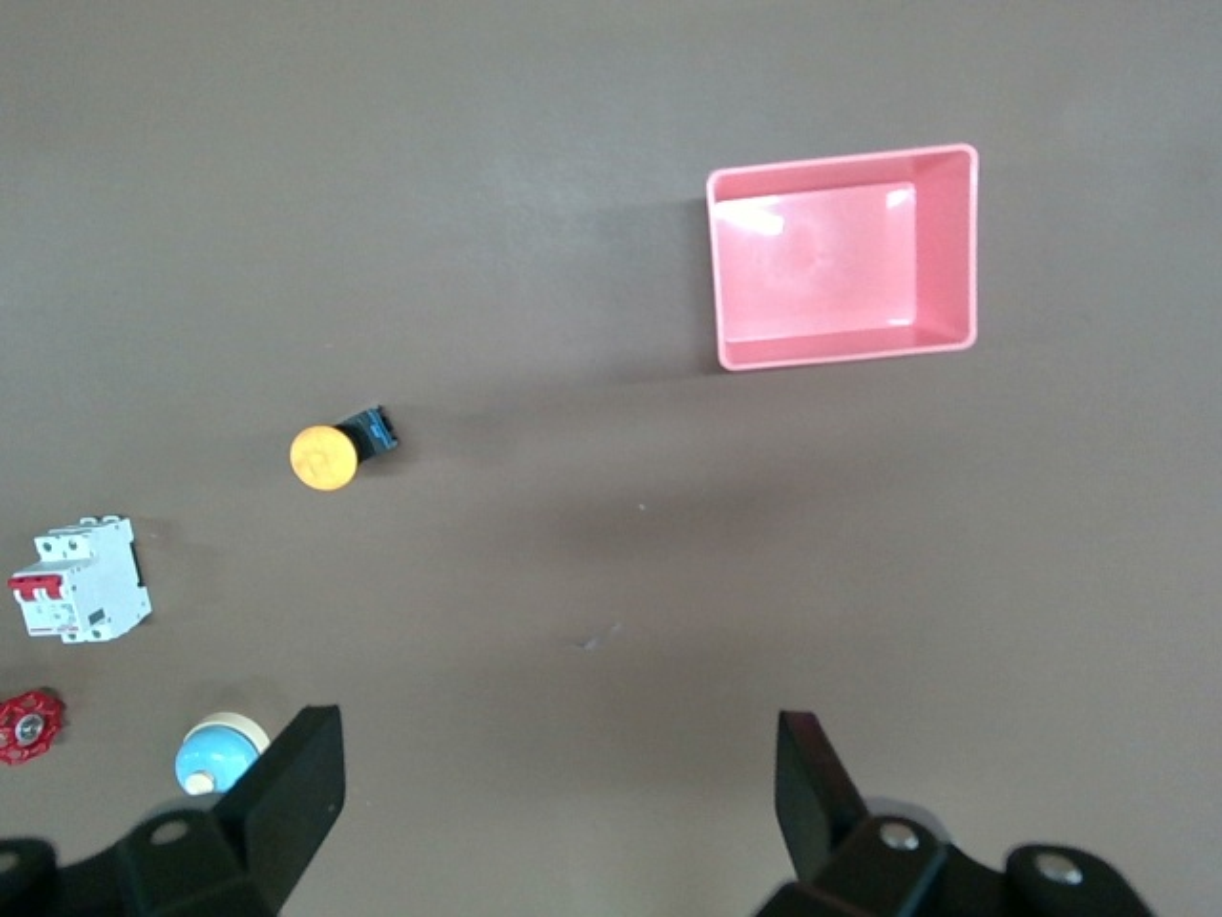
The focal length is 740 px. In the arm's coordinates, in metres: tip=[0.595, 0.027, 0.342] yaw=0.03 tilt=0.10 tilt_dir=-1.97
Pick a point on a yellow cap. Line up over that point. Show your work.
Yellow cap: at (325, 453)
Going straight down, the gripper lands at: (614, 445)
Error right in the image ~ -0.166 m
Error up in the image ~ 0.011 m
Image right, in the arm's axes = (cos(yaw), sin(yaw)) = (cos(0.03), sin(0.03)) = (1.000, 0.030)
Image up, in the arm's axes = (-sin(yaw), cos(yaw)) = (-0.030, 1.000)
Move = error right * image right + error up * image up = -0.166 * (1.000, 0.030) + 0.011 * (-0.030, 1.000) = (-0.166, 0.006) m
New position = tip + move = (0.595, 0.027) + (-0.166, 0.006) = (0.429, 0.033) m
Distance to move = sqrt((-0.166)**2 + 0.006**2) = 0.166 m
Lined up before moving (within 0.02 m)? 0.166 >= 0.02, so no
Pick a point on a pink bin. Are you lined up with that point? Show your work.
Pink bin: at (846, 253)
Going straight down, the gripper lands at: (614, 445)
Error right in the image ~ 0.151 m
Error up in the image ~ 0.124 m
Image right, in the arm's axes = (cos(yaw), sin(yaw)) = (cos(0.03), sin(0.03)) = (1.000, 0.030)
Image up, in the arm's axes = (-sin(yaw), cos(yaw)) = (-0.030, 1.000)
Move = error right * image right + error up * image up = 0.151 * (1.000, 0.030) + 0.124 * (-0.030, 1.000) = (0.147, 0.129) m
New position = tip + move = (0.595, 0.027) + (0.147, 0.129) = (0.742, 0.156) m
Distance to move = sqrt(0.147**2 + 0.129**2) = 0.196 m
Lined up (within 0.02 m)? 0.196 >= 0.02, so no
